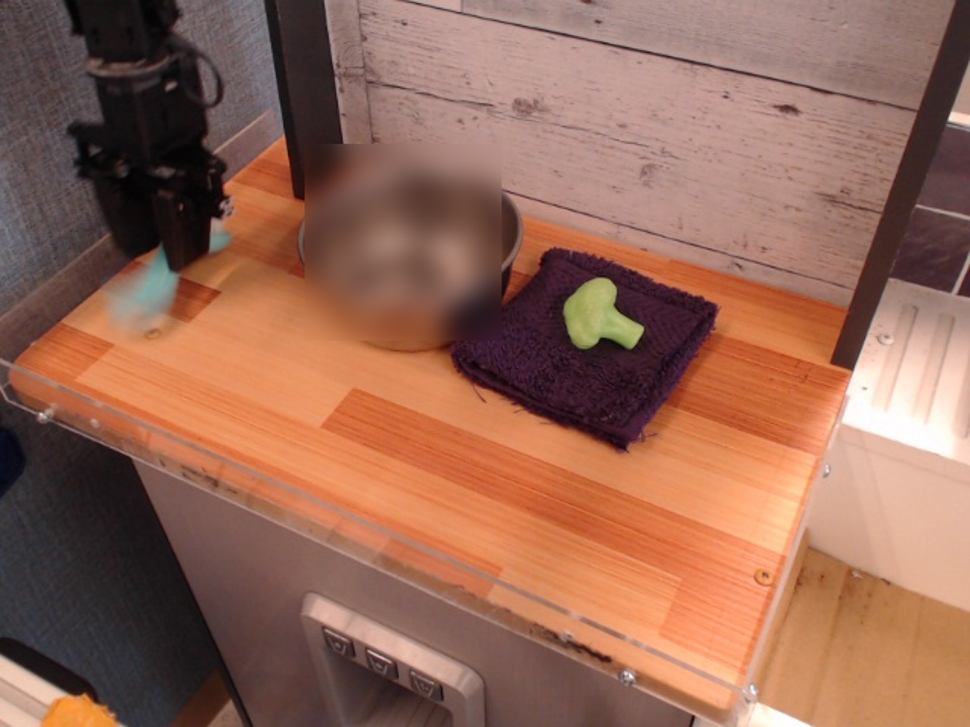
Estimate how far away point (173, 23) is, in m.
0.455
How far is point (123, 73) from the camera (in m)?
0.434
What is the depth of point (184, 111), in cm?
47.5
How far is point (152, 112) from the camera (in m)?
0.456
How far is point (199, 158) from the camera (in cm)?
46.5
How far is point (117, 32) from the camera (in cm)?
43.1
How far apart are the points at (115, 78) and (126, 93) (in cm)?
1.2
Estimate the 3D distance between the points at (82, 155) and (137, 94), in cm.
7.5
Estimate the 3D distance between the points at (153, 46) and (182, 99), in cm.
3.1
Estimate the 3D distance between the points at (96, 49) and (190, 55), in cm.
4.8
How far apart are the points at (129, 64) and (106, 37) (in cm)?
1.5
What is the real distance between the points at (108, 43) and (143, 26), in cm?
1.9
